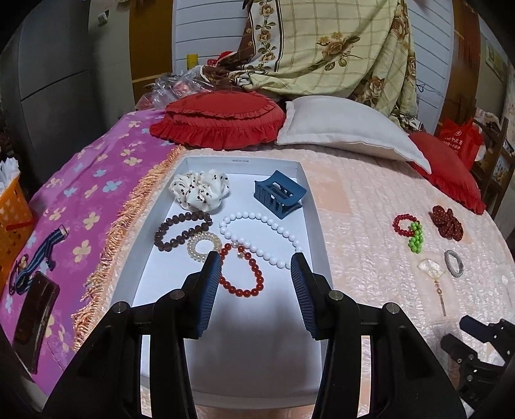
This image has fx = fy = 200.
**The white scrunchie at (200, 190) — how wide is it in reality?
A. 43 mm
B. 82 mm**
B

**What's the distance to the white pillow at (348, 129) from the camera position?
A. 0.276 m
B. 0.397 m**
B

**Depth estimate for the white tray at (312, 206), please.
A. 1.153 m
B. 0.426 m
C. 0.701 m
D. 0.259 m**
D

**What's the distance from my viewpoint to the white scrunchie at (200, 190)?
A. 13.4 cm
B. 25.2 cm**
B

